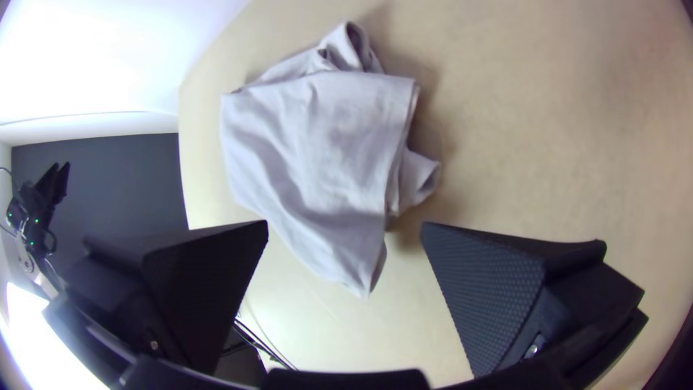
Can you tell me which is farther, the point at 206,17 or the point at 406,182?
the point at 206,17

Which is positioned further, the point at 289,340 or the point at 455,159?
the point at 289,340

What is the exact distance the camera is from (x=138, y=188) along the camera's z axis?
1.201m

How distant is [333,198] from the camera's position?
0.221 metres

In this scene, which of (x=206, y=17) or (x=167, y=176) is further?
(x=167, y=176)

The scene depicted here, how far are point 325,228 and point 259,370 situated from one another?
1.573 m

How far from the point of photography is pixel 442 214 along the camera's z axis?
196 mm

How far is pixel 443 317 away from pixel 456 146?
0.165 meters

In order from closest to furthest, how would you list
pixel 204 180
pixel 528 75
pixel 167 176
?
pixel 528 75
pixel 204 180
pixel 167 176

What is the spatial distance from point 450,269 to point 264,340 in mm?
576

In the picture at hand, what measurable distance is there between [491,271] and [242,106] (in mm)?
339

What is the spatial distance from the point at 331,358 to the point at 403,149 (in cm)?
35.0

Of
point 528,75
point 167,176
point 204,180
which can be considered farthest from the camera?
point 167,176

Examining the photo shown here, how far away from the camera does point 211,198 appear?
0.519 m

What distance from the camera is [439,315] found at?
198mm

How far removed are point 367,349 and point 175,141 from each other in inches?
68.10

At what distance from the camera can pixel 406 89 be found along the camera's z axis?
181mm

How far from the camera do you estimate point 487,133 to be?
0.548ft

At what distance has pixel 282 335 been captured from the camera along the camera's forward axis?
15.41 inches

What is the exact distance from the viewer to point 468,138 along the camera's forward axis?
177 mm

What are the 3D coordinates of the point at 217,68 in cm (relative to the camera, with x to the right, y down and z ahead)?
(-27.7, -20.8, 45.9)

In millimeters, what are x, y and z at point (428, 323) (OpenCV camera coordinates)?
(85, 162, 206)

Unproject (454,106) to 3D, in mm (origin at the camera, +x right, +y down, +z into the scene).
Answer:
(87, -47, 182)
